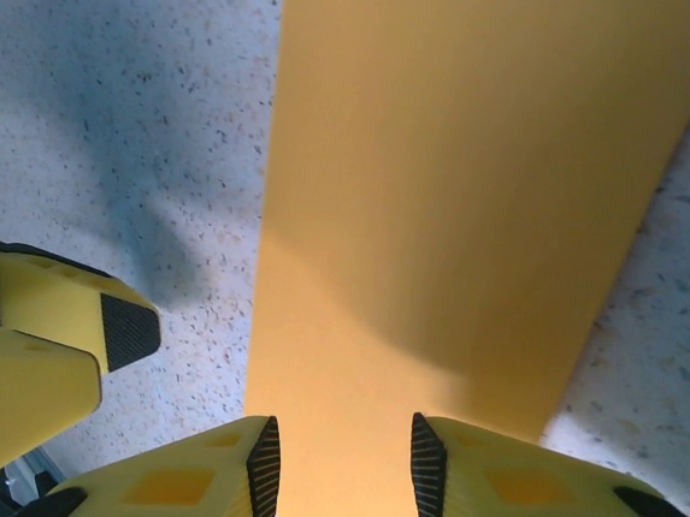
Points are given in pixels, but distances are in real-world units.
what is distance between point (x=577, y=427) and point (x=290, y=45) Roughly 114 millimetres
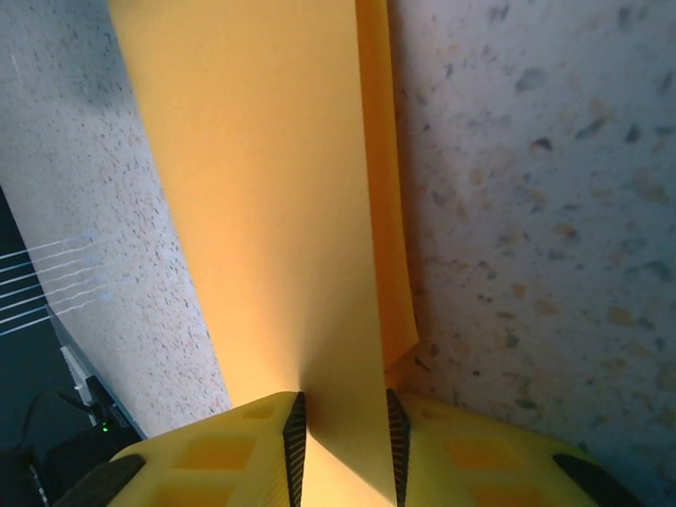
what is distance between point (x=364, y=56) and point (x=286, y=55) Roughly 18 millimetres
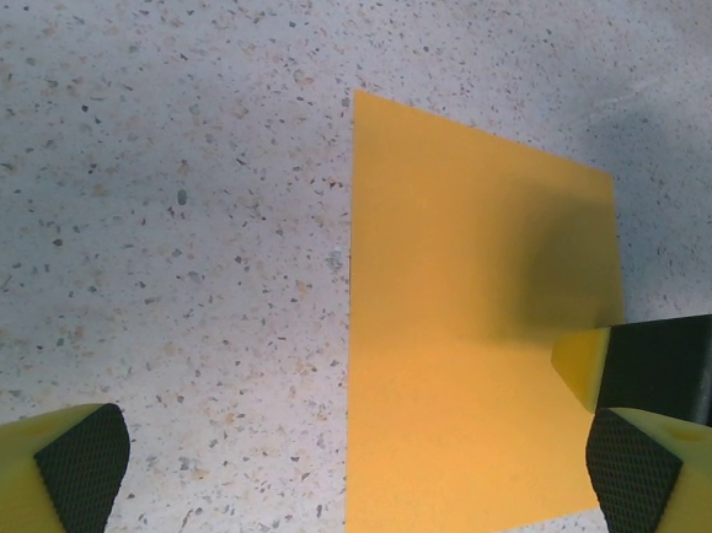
what is distance between point (x=444, y=532) and point (x=292, y=405) Roughly 92 millimetres
